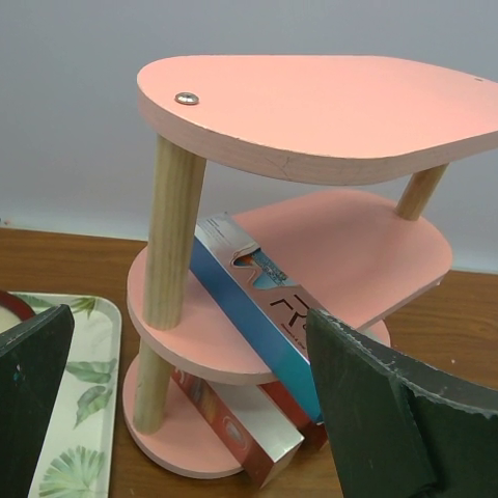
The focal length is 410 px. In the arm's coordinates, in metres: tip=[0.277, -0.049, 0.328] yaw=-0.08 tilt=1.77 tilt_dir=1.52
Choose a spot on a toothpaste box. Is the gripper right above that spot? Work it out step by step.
Toothpaste box: pixel (252, 427)
Spot straight below the gripper: below the picture
Gap right in the picture ≈ 0.085 m
Gap up in the picture ≈ 0.095 m
Picture right, in the arm's axes = (cos(yaw), sin(yaw)) = (cos(-0.08), sin(-0.08)) = (0.997, -0.080)
Picture up, in the arm's axes = (-sin(yaw), cos(yaw)) = (0.080, 0.997)
Move = gap right × picture right + gap up × picture up = 0.085 × (0.997, -0.080) + 0.095 × (0.080, 0.997) = (0.092, 0.088) m
New position = tip + move = (0.277, -0.049) + (0.092, 0.088) = (0.369, 0.039) m
Distance to move = √(0.092² + 0.088²) = 0.127 m
Lined up (within 0.02 m)? 0.127 ≥ 0.02, so no
